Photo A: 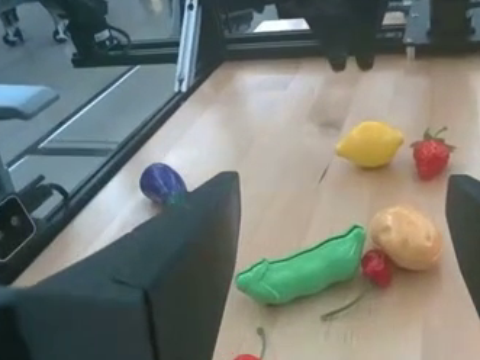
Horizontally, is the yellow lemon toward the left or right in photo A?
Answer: right
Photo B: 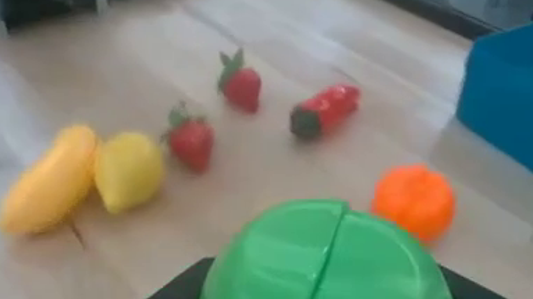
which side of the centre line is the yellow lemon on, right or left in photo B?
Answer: left
